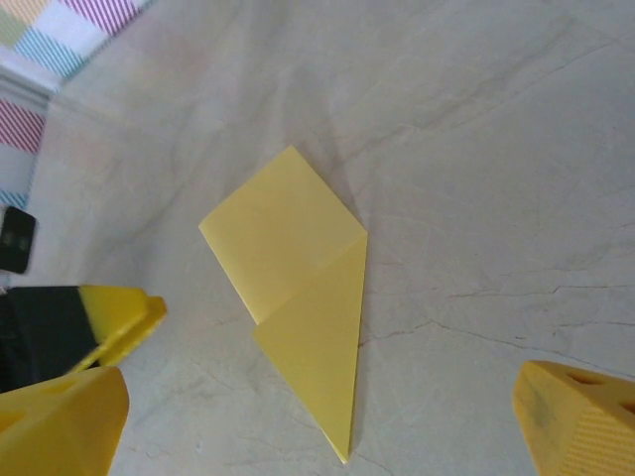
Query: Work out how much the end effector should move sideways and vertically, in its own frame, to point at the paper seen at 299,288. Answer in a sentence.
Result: Aligning the claw with the paper seen at 299,288 in gripper coordinates takes 1.1cm left and 6.6cm down.
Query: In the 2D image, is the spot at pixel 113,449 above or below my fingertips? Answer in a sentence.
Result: The spot at pixel 113,449 appears below the fingertips in the 2D image.
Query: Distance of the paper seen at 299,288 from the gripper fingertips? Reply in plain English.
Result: Straight-line range from the fingertips to the paper seen at 299,288: 15.9cm.
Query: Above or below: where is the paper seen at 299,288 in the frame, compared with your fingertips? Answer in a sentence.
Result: The paper seen at 299,288 appears above the fingertips in the frame.
